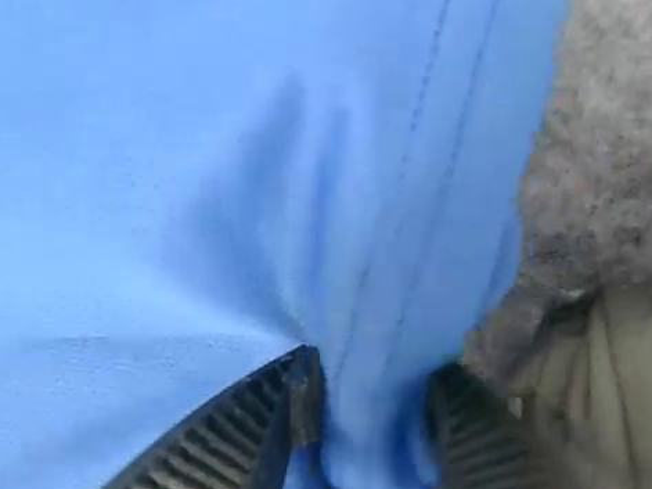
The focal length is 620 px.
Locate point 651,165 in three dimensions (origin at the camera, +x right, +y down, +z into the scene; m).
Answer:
(0.069, -0.017, 0.130)

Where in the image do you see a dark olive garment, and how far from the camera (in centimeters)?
(630, 405), 10.5 centimeters

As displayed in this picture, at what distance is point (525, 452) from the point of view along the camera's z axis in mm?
95

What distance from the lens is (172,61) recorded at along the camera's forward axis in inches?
4.79

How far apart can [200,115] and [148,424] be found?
2.57 inches

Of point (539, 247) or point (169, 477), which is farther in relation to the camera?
point (539, 247)

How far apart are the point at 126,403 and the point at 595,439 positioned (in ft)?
0.308

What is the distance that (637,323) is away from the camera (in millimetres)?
106

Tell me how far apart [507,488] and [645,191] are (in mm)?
77

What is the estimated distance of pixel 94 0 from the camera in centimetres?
12.0

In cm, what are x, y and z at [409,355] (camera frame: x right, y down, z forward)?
(1.6, 2.1, 11.9)

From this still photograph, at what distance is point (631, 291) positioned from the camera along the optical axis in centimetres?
11.3

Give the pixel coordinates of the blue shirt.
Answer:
[188, 140]

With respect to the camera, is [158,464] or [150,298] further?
[150,298]

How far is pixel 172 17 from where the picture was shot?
0.120 metres

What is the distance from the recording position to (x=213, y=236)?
12.7 cm

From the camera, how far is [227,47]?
12.0 centimetres

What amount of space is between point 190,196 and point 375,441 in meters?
0.061

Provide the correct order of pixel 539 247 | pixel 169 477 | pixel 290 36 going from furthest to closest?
pixel 539 247, pixel 290 36, pixel 169 477
